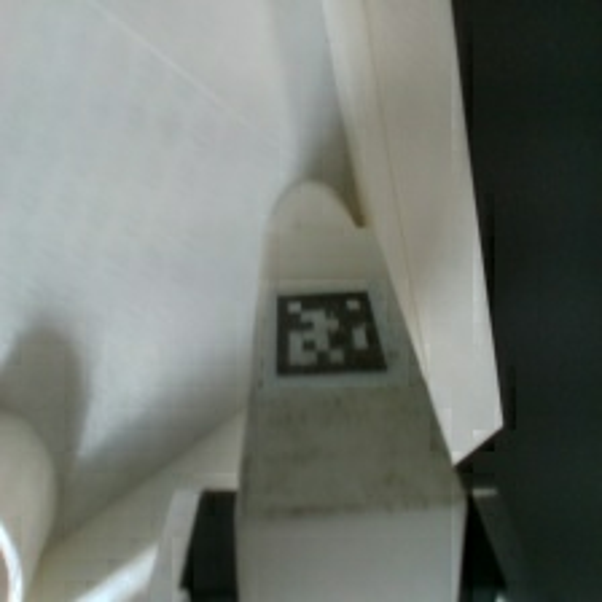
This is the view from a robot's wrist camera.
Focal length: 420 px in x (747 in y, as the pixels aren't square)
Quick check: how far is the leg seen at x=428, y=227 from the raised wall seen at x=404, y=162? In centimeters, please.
1.3

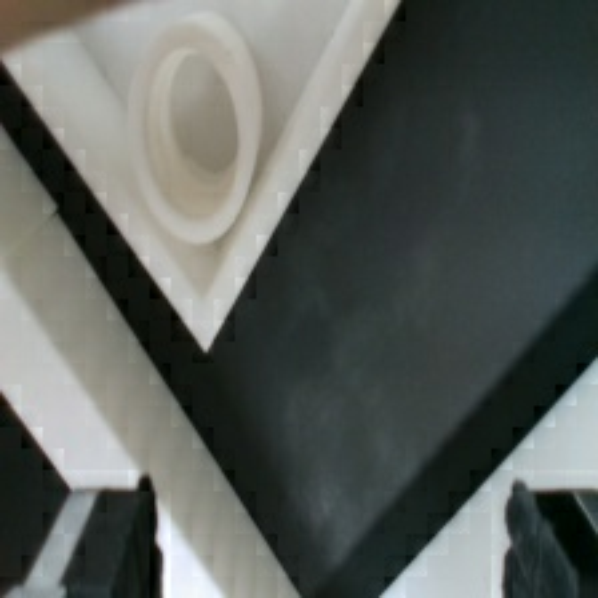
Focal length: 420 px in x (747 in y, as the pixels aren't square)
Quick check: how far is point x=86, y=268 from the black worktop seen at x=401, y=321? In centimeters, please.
11.0

